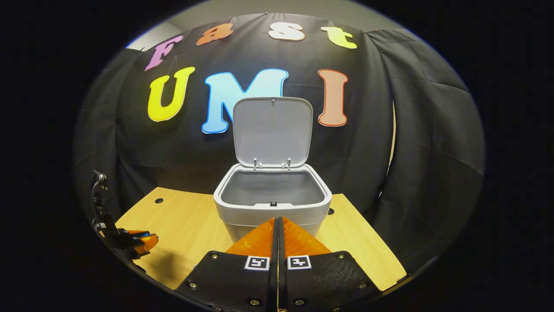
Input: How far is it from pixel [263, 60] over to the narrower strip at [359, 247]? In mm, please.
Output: ~855 mm
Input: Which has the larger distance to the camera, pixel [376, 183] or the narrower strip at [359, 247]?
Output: pixel [376, 183]
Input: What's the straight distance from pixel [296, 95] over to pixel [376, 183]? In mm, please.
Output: ~611 mm
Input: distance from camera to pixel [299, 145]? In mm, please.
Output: ~339 mm
